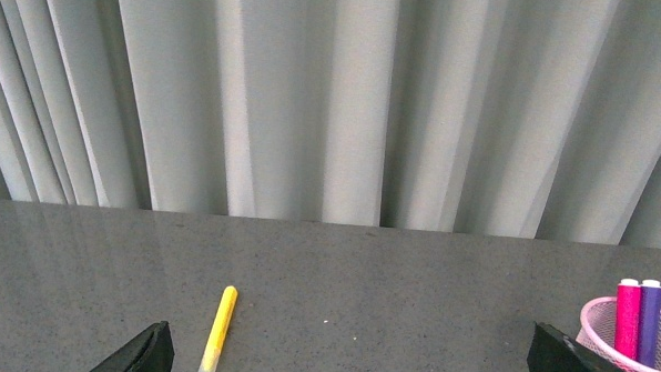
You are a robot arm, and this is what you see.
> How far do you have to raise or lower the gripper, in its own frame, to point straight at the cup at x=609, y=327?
down by 18.8 cm
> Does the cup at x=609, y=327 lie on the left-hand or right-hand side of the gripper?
right
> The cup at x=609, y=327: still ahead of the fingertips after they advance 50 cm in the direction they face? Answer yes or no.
no
